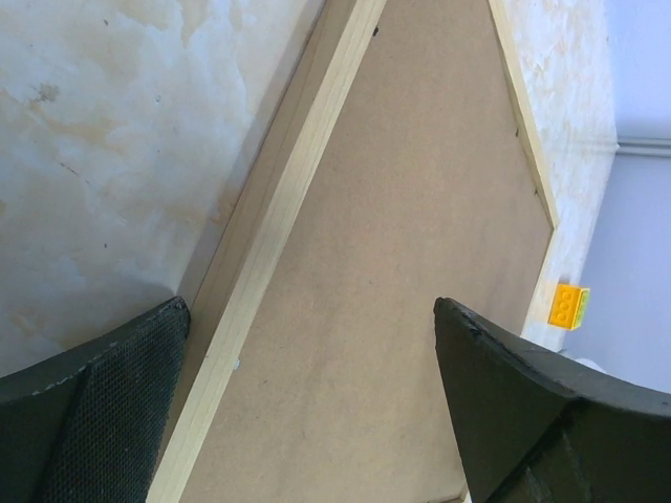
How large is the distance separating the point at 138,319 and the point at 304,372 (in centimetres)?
10.1

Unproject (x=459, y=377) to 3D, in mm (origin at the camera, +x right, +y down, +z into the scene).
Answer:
(33, 34, 125)

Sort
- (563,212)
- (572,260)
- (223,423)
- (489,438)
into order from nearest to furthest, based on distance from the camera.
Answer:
(489,438)
(223,423)
(563,212)
(572,260)

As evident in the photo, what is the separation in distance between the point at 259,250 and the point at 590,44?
1.781ft

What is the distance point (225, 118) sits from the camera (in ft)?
0.476

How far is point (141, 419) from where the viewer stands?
4.32 inches

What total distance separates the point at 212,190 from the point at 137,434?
0.077 metres

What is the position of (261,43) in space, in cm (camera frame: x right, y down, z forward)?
(-2.5, -7.0, 15.0)

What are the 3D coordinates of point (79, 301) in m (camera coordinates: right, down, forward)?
(-0.070, 0.014, 0.119)

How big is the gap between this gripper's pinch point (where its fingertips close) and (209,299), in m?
0.033

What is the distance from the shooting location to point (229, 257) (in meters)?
0.154

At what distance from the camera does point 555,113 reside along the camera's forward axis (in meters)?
0.470

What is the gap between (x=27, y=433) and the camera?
0.063m

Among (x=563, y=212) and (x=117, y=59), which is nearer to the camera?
(x=117, y=59)

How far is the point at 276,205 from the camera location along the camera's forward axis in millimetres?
160

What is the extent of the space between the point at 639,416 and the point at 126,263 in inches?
4.80

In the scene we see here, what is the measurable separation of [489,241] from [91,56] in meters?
0.327

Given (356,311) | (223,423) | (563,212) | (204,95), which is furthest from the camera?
(563,212)

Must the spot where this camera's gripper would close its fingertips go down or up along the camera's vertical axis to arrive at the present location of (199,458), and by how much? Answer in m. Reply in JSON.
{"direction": "down", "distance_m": 0.057}

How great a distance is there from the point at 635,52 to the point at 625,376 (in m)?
0.559

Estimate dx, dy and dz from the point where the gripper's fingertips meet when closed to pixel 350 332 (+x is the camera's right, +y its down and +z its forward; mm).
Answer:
(17, 22, 82)

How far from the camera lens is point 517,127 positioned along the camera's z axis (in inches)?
14.56

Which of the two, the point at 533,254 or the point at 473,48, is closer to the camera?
the point at 473,48

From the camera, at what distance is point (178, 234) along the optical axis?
0.460ft

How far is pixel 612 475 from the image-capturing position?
0.217 ft

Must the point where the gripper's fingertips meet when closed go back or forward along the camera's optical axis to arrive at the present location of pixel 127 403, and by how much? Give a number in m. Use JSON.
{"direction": "back", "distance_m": 0.048}

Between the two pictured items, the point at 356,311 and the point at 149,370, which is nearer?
the point at 149,370
